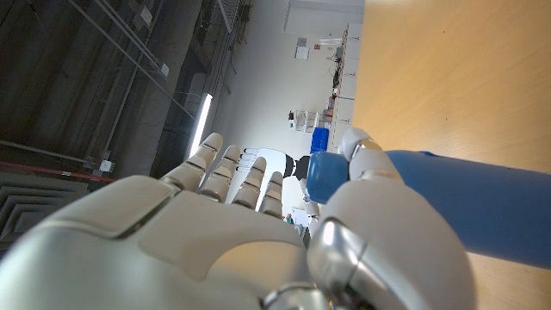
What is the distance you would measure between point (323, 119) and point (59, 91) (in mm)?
3637

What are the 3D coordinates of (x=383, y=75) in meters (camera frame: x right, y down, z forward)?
(0.396, -0.276, 0.677)

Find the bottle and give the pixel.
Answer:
(482, 211)

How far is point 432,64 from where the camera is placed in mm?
424

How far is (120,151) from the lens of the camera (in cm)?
227.5

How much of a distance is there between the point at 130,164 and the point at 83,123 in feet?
2.727

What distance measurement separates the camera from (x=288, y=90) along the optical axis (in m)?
3.809

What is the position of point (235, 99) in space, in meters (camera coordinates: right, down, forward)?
(-0.750, -1.145, 3.927)

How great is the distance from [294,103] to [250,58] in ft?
4.300

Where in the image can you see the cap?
(323, 176)

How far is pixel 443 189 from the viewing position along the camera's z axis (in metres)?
0.131

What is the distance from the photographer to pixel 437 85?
0.397m

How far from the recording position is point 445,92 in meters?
0.373

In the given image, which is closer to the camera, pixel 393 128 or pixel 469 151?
pixel 469 151

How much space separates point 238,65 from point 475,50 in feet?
13.683

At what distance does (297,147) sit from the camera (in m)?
3.637

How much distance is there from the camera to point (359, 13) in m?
3.813

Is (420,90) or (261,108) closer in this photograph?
(420,90)

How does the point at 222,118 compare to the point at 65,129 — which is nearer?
the point at 65,129
